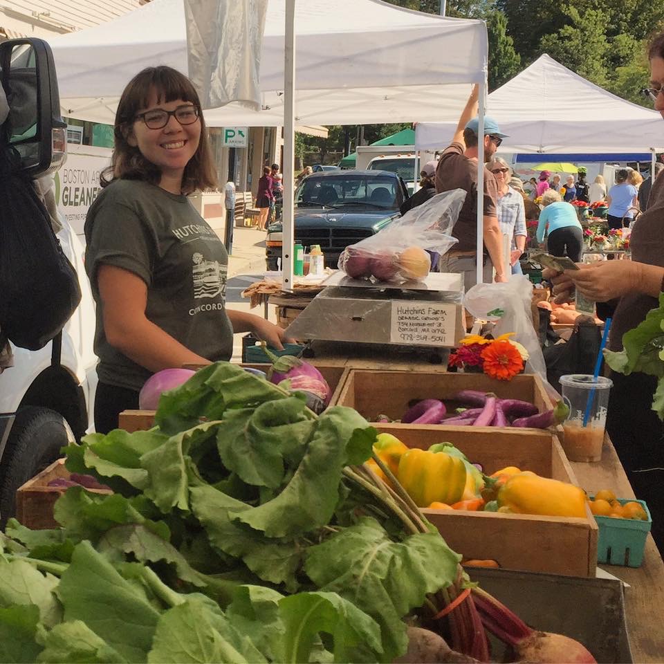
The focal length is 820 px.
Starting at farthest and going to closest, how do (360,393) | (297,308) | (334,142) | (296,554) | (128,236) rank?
(334,142) → (297,308) → (360,393) → (128,236) → (296,554)

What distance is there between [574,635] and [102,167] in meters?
4.21

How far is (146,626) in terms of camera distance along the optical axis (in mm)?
897

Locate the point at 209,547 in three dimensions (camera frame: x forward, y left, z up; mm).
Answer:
(1191, 179, -314)

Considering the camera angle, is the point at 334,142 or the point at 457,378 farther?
the point at 334,142

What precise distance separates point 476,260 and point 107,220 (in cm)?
462

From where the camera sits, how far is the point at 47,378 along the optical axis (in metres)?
3.51

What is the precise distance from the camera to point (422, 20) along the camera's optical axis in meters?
5.75

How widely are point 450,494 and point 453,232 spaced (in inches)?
201

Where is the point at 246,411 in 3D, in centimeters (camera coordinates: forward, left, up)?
(131, 14, -13)

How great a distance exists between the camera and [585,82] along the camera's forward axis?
13109 millimetres

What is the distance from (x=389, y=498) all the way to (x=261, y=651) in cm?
41

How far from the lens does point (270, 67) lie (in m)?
5.99

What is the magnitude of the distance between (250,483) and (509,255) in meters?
7.77

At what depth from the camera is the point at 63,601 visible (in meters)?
0.92

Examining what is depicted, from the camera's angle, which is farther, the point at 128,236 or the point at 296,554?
the point at 128,236

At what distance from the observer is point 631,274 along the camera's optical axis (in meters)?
2.53

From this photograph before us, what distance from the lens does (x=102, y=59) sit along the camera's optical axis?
6008 millimetres

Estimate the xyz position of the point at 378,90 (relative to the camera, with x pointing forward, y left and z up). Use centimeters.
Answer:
(934, -53, 276)

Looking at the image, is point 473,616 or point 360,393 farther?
point 360,393

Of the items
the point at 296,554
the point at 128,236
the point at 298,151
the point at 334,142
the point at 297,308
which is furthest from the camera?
the point at 334,142

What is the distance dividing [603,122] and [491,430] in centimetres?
1138

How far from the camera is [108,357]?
2611mm
